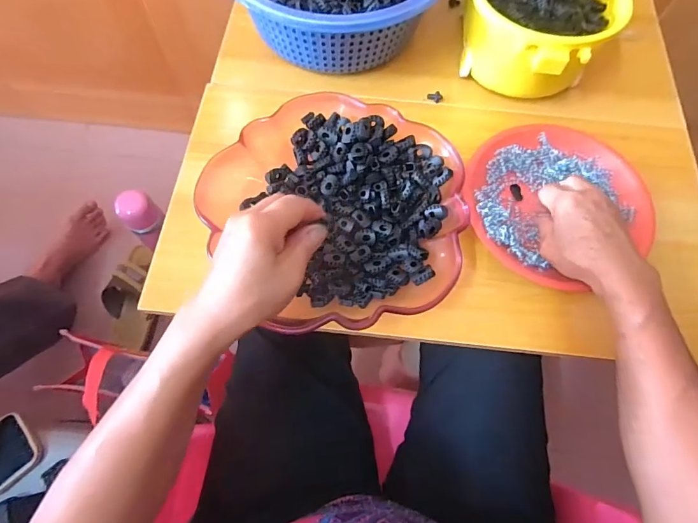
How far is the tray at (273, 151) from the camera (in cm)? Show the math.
Opposite edges: (195, 211), (468, 211)
Real span ≈ 27.3 cm
Apparent span = 468 - 195 = 273 px
Focal length ≈ 400 px
Distance from the camera = focal length * real span / apparent span = 400 * 27.3 / 273 = 40.0 cm
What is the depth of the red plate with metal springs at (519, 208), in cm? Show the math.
Opposite edges: (469, 207), (654, 208)
Real span ≈ 20.0 cm
Apparent span = sqrt((654 - 469)^2 + (208 - 207)^2) = 185 px
Distance from the camera = focal length * real span / apparent span = 400 * 20.0 / 185 = 43.2 cm
